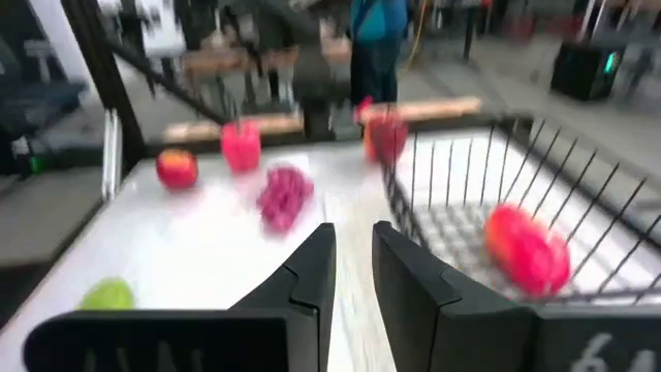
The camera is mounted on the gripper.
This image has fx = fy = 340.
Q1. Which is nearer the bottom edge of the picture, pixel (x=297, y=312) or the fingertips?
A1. Pixel (x=297, y=312)

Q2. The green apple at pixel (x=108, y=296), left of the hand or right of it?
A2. Left

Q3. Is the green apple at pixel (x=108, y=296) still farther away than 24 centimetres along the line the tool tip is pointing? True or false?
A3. False

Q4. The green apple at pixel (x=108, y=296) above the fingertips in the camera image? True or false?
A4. False

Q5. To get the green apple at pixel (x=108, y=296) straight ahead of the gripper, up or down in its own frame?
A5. Down

